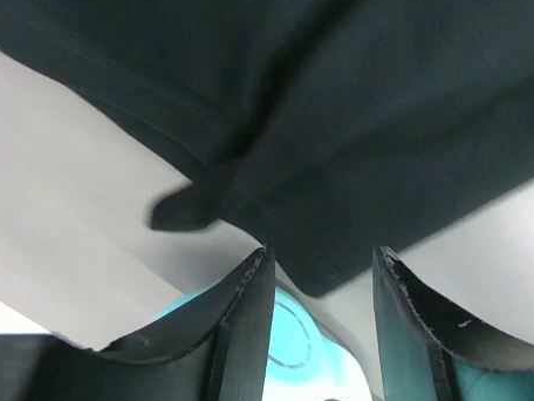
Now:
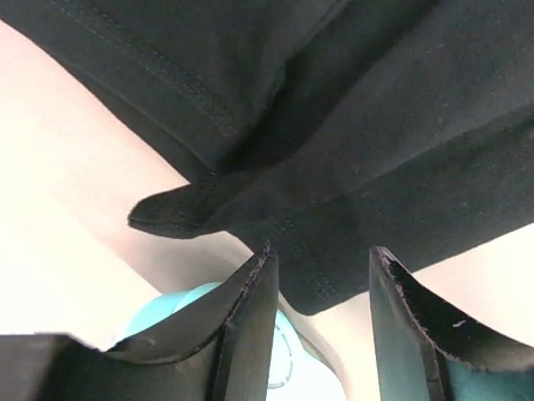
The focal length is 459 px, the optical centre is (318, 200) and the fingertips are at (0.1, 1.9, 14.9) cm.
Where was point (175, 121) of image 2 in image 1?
[174, 128]
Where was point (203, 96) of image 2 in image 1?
[196, 103]
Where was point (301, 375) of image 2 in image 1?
[320, 356]
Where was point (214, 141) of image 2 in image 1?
[209, 141]
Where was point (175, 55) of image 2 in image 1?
[168, 71]
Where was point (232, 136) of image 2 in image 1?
[224, 135]
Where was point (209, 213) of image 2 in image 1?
[213, 209]
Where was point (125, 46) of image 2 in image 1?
[124, 68]
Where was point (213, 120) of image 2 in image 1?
[207, 122]
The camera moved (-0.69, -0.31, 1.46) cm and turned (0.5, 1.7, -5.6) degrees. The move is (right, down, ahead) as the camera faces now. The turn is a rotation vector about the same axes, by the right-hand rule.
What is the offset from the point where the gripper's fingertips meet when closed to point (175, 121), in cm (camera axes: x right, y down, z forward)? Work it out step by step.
Same point in image 1: (174, 128)
Lens distortion: small
Without the rotation = (174, 128) rotated by (-0.5, -1.7, 5.6) degrees = (167, 117)
Parallax in x = 167 - 175 = -8 px, too small to triangulate
Depth ≈ 15.2 cm
Right of the camera = (x - centre x) · depth / focal length = (175 - 318) · 15.2 / 459 = -4.7 cm
Down from the camera = (y - centre y) · depth / focal length = (121 - 200) · 15.2 / 459 = -2.6 cm
Offset = (right, down, depth) - fingertips = (-4.7, -2.6, 15.2) - (0.1, 1.9, 14.9) = (-4.8, -4.5, 0.3) cm
Would closing now pinch that exact spot? no
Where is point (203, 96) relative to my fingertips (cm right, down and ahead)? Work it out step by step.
Same point in image 1: (196, 103)
Lens distortion: small, but the shift is too small to rely on once the turn is undone
Depth ≈ 14.8 cm
Right of the camera = (x - centre x) · depth / focal length = (203 - 318) · 14.8 / 459 = -3.7 cm
Down from the camera = (y - centre y) · depth / focal length = (96 - 200) · 14.8 / 459 = -3.4 cm
Offset = (right, down, depth) - fingertips = (-3.7, -3.4, 14.8) - (0.1, 1.9, 14.9) = (-3.8, -5.3, -0.1) cm
Would closing now pinch that exact spot? no
